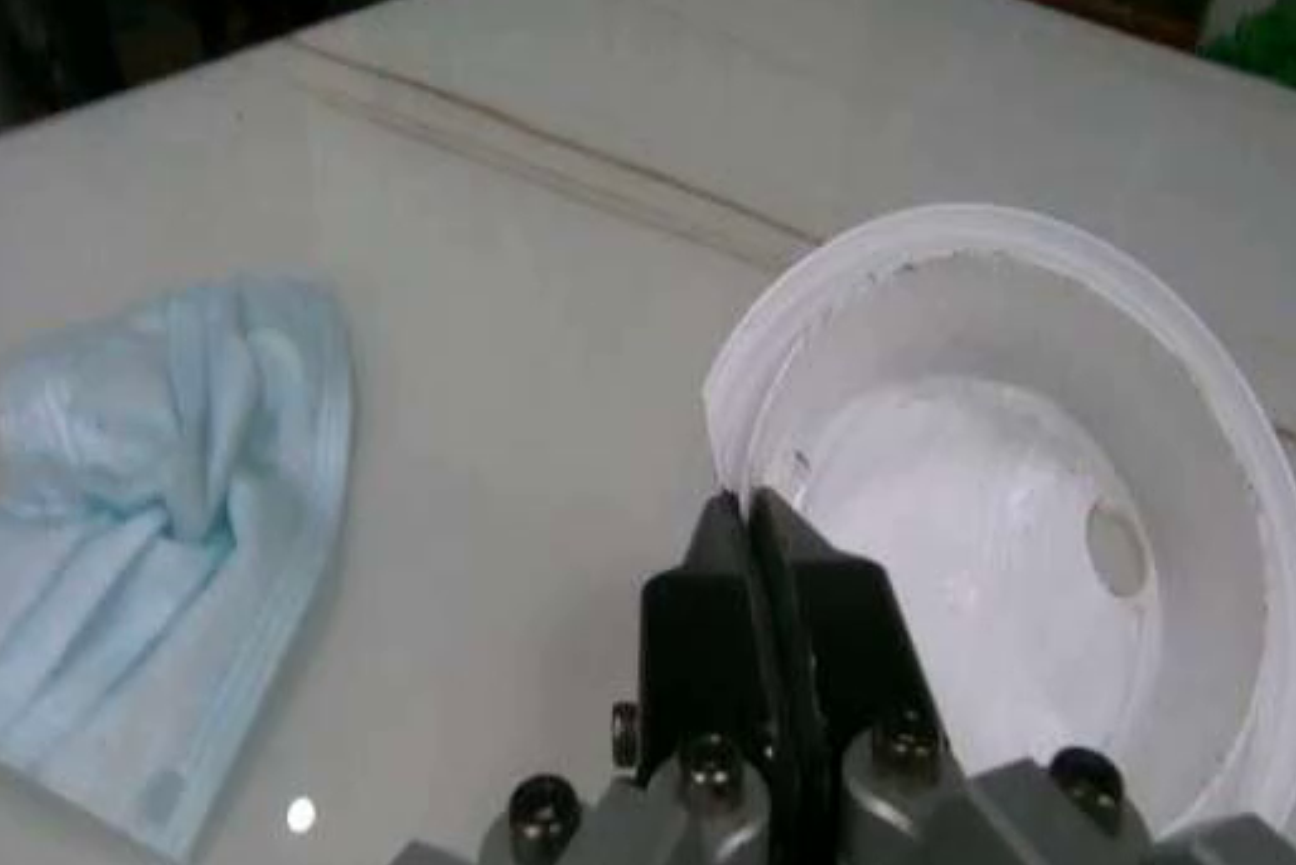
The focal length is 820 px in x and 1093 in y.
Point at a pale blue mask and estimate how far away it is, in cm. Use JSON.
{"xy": [97, 629], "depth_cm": 16.6}
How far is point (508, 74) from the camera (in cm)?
39.3
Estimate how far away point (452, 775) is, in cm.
17.1
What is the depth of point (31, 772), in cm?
15.5
